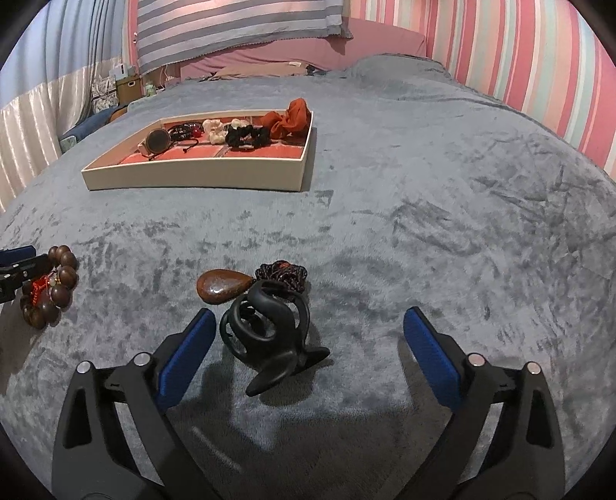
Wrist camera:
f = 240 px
> So how far away from us is the spot at pixel (121, 298) in this picture in centimeters? A rough figure will do. Format: JSON
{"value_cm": 13}
> Range to the spot at pixel (138, 374) in centimeters? A rough figure will do. Format: JSON
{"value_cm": 6}
> Need to know the nearer one: the spot at pixel (141, 164) or the spot at pixel (478, 129). Format: JSON
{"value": "spot at pixel (141, 164)"}
> camera to the spot at pixel (223, 249) distance pls
Use centimeters. A rough figure will do. Format: JSON
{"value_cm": 17}
> how far is it the spot at pixel (138, 374) to the spot at pixel (121, 298)
Use centimeters. A rough figure will do. Format: JSON
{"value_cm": 11}
> How far is the spot at pixel (141, 164) away from the spot at pixel (339, 364) in centimeters? A rough figure will do. Format: JSON
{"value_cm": 27}
